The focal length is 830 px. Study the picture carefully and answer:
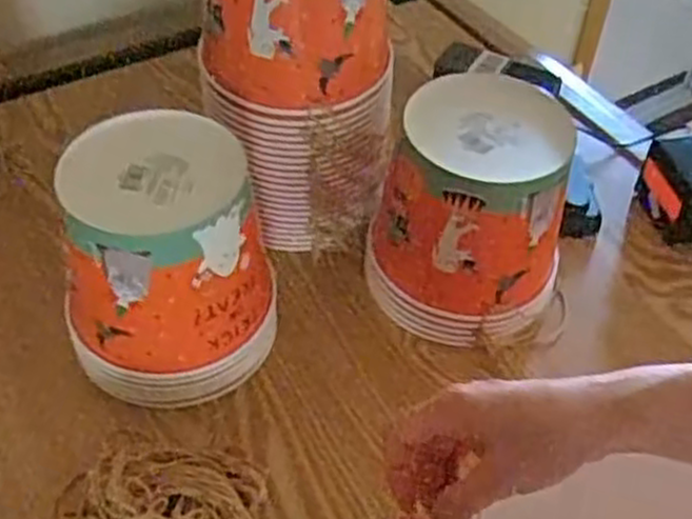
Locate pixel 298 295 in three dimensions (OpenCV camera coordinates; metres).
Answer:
(-0.041, 0.031, 0.722)

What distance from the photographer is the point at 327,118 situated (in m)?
0.64

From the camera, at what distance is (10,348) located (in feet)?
2.20

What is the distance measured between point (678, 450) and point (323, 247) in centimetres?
39.2

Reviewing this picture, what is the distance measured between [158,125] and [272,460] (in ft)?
0.85

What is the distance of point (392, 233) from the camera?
0.65m

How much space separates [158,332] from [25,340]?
6.24 inches

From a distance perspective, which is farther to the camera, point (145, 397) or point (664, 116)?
point (664, 116)

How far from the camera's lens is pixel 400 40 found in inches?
39.14

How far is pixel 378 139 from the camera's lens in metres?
0.70

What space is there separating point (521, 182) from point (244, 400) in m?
0.27

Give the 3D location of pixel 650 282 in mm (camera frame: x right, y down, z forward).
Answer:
(274, 21, 747)

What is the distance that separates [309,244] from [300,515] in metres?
0.25

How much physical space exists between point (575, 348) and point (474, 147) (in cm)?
19.9

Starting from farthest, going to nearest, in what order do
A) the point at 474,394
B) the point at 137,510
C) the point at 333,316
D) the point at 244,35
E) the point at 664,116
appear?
the point at 664,116, the point at 333,316, the point at 244,35, the point at 137,510, the point at 474,394

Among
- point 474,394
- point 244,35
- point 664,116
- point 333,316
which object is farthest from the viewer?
point 664,116

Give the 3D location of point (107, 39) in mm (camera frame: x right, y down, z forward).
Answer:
(-285, -264, 979)

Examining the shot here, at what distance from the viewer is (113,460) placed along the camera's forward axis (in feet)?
1.85

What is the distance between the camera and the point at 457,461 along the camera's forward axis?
444 millimetres

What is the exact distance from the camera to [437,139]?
2.006ft

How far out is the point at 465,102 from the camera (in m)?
0.63

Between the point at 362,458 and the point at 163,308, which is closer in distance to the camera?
the point at 163,308

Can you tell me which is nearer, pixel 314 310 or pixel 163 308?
pixel 163 308
